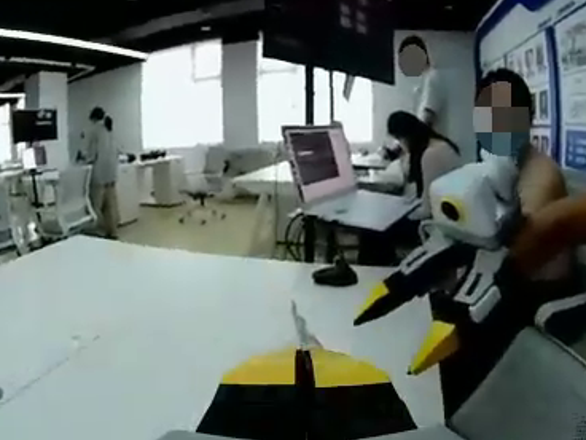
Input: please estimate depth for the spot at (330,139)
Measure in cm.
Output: 107.7 cm
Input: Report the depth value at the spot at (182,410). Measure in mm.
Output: 371 mm
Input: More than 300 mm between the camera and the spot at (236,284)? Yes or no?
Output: yes
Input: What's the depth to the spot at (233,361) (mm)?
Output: 482 mm
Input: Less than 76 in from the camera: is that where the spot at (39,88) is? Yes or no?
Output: no
